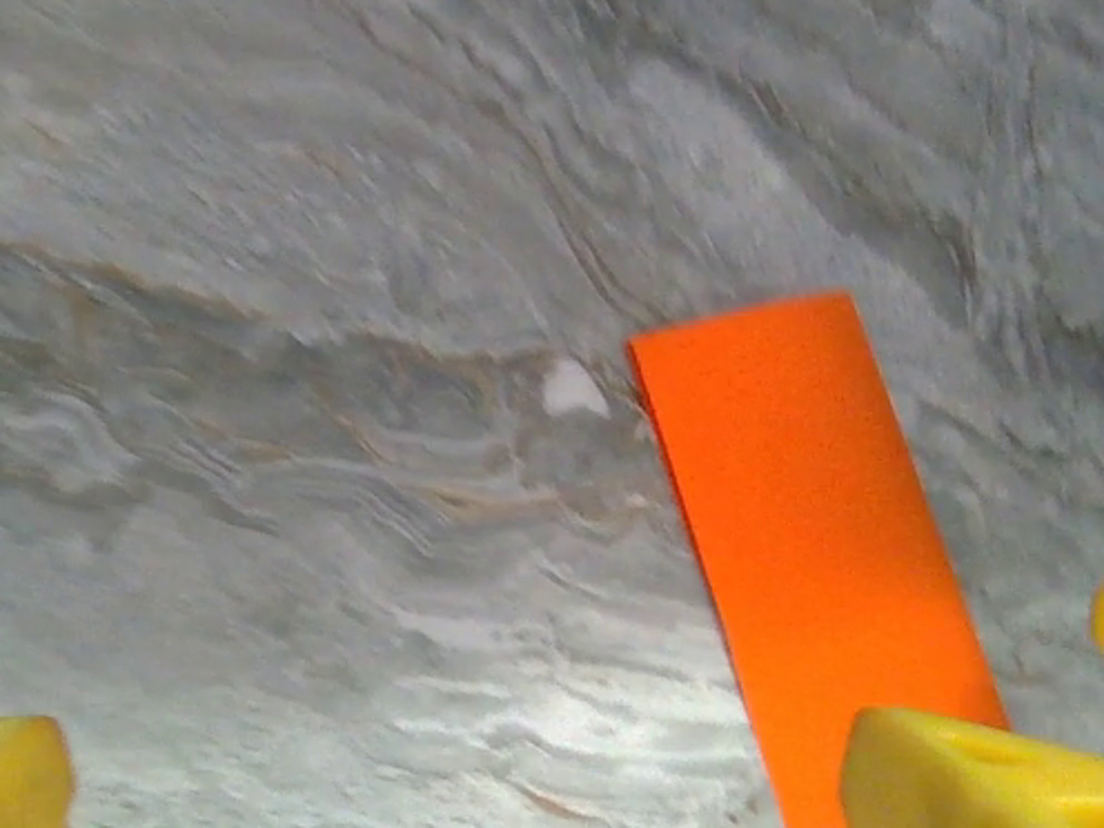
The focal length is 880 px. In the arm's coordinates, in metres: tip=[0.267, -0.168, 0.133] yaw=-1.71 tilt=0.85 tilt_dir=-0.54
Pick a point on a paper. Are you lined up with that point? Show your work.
Paper: pixel (806, 544)
Going straight down, the gripper lands at: (238, 738)
Error right in the image ≈ 0.174 m
Error up in the image ≈ 0.057 m
Image right, in the arm's axes = (cos(yaw), sin(yaw)) = (cos(-1.71), sin(-1.71)) = (-0.139, -0.990)
Image up, in the arm's axes = (-sin(yaw), cos(yaw)) = (0.990, -0.139)
Move = error right × image right + error up × image up = 0.174 × (-0.139, -0.990) + 0.057 × (0.990, -0.139) = (0.032, -0.180) m
New position = tip + move = (0.267, -0.168) + (0.032, -0.180) = (0.299, -0.348) m
Length of the move = √(0.032² + (-0.180)²) = 0.183 m
Lined up (within 0.02 m)? 0.183 ≥ 0.02, so no
